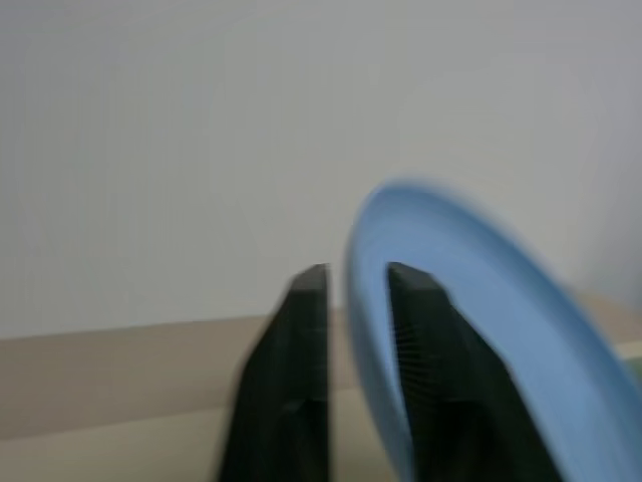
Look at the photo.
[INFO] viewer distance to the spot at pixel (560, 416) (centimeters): 18.8
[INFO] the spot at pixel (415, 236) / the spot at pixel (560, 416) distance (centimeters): 11.1
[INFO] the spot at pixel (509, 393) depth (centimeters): 6.5
